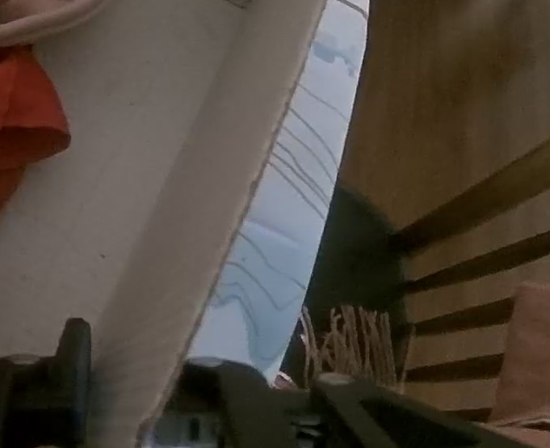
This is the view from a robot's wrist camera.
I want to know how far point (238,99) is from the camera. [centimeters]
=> The estimated depth of point (238,99) from the camera is 17.9 centimeters.
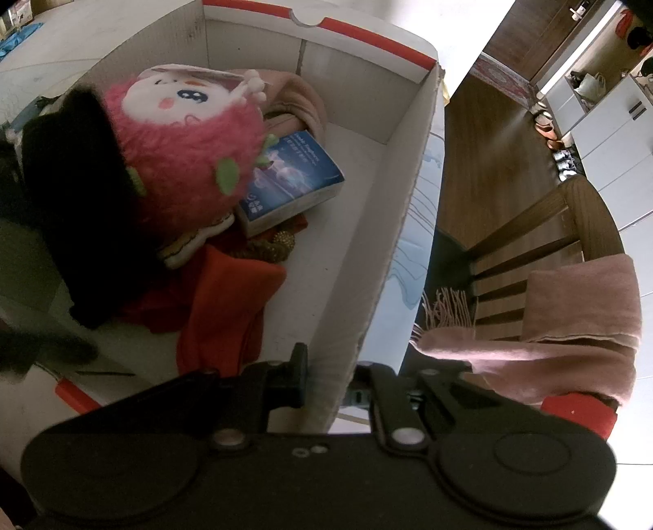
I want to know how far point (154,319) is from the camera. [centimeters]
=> The estimated depth of point (154,319) from the camera is 17.3 centimeters.
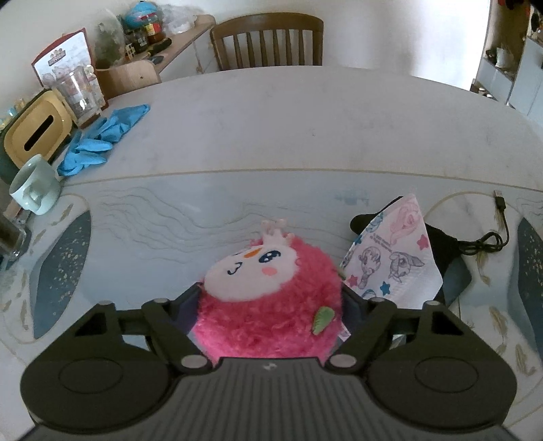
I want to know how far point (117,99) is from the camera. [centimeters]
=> The estimated depth of point (117,99) from the camera is 48.4 centimeters.
